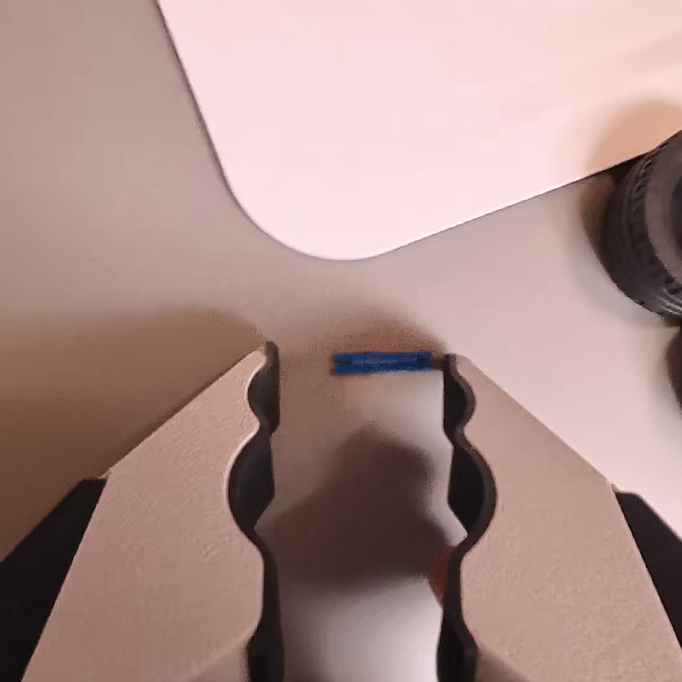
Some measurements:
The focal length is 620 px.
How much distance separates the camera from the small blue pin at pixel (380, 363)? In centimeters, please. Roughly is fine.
15
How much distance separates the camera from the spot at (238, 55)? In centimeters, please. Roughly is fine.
16
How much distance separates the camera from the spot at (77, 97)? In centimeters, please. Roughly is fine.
17
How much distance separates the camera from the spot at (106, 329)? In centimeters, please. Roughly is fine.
16
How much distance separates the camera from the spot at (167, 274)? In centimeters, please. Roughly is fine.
16
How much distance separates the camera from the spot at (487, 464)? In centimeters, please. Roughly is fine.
10
